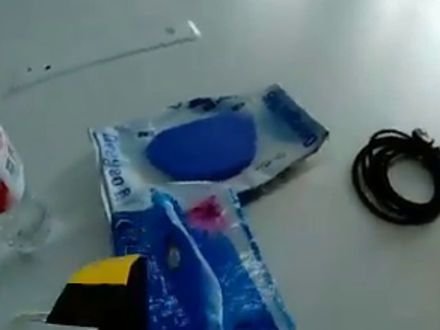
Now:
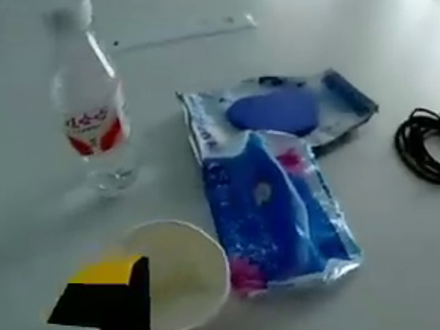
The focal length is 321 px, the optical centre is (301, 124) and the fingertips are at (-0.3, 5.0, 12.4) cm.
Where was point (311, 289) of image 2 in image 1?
out of view
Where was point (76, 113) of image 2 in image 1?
out of view
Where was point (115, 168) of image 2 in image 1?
[18, 228]
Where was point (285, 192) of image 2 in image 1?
[193, 260]
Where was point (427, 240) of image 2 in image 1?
[384, 303]
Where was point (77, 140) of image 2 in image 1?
out of view
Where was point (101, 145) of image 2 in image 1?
out of view
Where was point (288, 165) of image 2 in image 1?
[206, 219]
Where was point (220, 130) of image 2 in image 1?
[137, 173]
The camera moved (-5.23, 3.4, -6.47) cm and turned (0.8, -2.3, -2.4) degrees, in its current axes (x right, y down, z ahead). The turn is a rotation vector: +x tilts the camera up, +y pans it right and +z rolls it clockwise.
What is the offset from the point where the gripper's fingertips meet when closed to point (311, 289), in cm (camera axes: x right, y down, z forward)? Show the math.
Same point in image 1: out of view, so can't triangulate
Estimated depth ~ 22.9 cm
Right of the camera ~ 0.8 cm
Down from the camera ~ 13.0 cm
Offset = (right, down, depth) - fingertips = (0.8, 13.0, 22.9) - (-0.3, 5.0, 12.4) = (1.1, 8.0, 10.5) cm
If I closed now, would that point be between the fingertips? no
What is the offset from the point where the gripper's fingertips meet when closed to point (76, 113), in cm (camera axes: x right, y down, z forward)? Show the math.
Same point in image 1: out of view, so can't triangulate
Estimated depth ~ 17.5 cm
Right of the camera ~ -15.0 cm
Down from the camera ~ -0.7 cm
Offset = (right, down, depth) - fingertips = (-15.0, -0.7, 17.5) - (-0.3, 5.0, 12.4) = (-14.7, -5.7, 5.1) cm
If I closed now, would that point be between the fingertips? no
